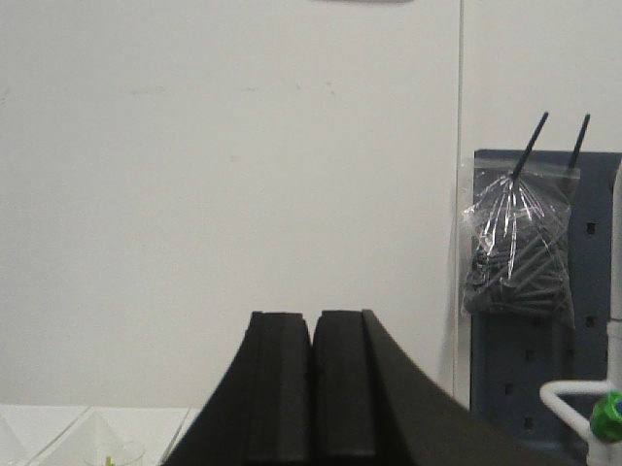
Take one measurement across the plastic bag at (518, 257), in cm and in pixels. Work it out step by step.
Physical size ≈ 24.0 cm
Opposite edges: (516, 313), (522, 171)
Apparent size = √((522 − 516)² + (313 − 171)²) = 142 px
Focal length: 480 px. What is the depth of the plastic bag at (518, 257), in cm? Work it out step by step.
Depth = focal length × physical size ÷ apparent size = 480 × 24.0 ÷ 142 = 81.1 cm
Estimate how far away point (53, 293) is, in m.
0.843
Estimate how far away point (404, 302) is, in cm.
85.7
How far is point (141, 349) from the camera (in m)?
0.843
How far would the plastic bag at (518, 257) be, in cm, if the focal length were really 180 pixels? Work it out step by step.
Depth = focal length × physical size ÷ apparent size = 180 × 24.0 ÷ 142 = 30.4 cm
